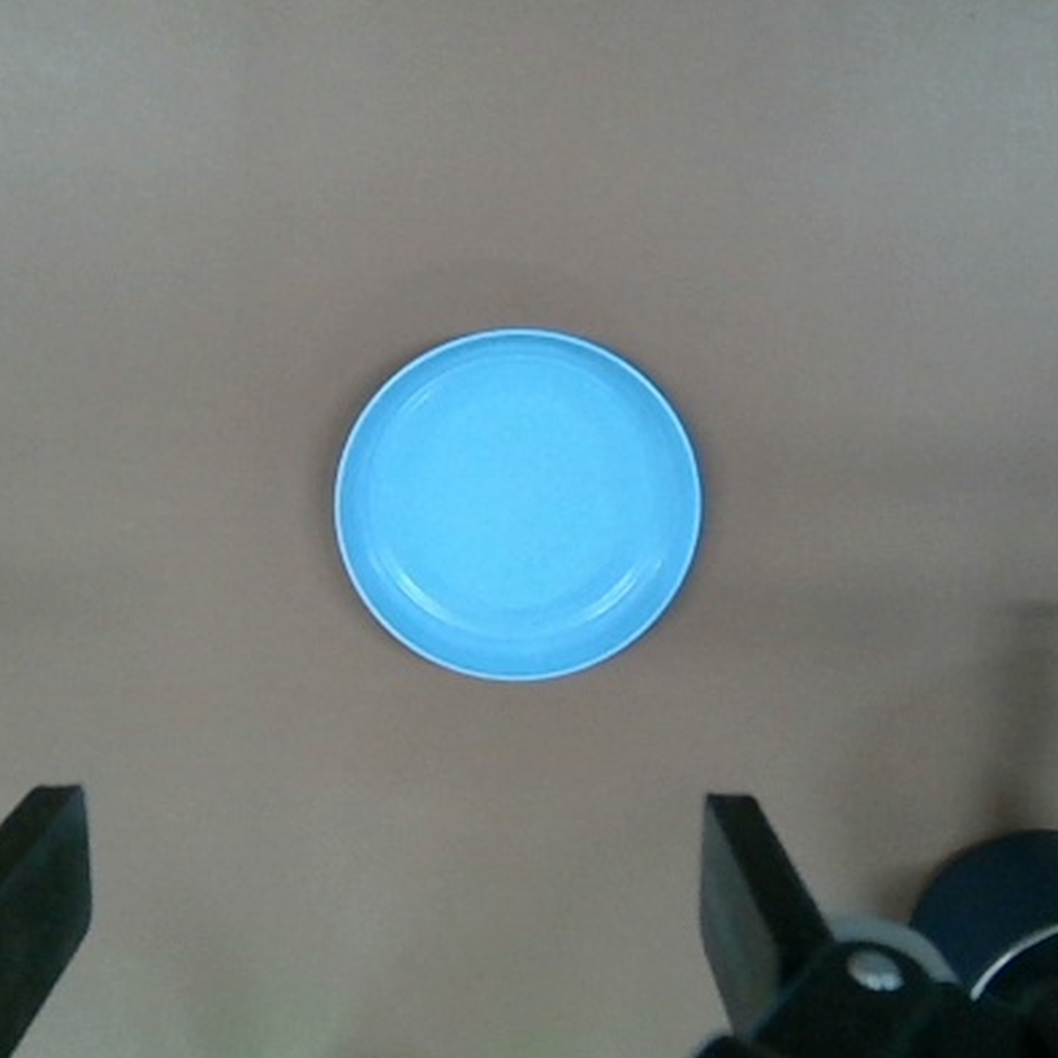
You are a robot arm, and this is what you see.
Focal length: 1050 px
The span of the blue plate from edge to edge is 8 inches.
